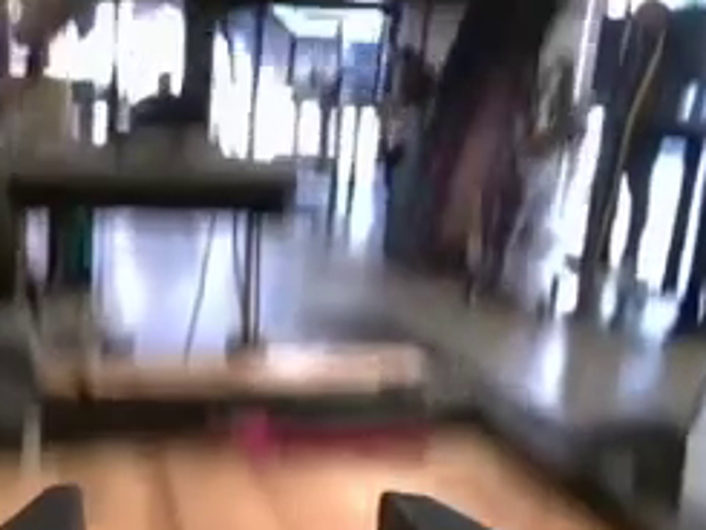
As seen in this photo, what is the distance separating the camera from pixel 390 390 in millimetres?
719

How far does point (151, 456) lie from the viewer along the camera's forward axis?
0.585m

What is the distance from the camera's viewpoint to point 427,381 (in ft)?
2.462

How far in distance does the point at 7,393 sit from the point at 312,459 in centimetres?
20.6

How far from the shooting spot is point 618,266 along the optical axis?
4.606 m

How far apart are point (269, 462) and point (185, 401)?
8.6 cm

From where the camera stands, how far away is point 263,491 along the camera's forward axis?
55.9 cm

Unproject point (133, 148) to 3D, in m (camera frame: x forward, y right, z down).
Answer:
(1.033, -0.244, -0.131)

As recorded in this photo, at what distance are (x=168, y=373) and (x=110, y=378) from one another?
56 millimetres

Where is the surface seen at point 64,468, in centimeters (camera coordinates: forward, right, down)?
(55.3, -17.8, 12.6)

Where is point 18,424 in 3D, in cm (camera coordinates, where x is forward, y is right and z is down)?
(56.3, -21.1, 10.1)

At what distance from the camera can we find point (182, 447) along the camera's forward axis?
0.606 metres

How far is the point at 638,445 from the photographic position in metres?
0.629

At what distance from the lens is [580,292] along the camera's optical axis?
4627 mm

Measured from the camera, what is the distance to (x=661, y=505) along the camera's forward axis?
594mm
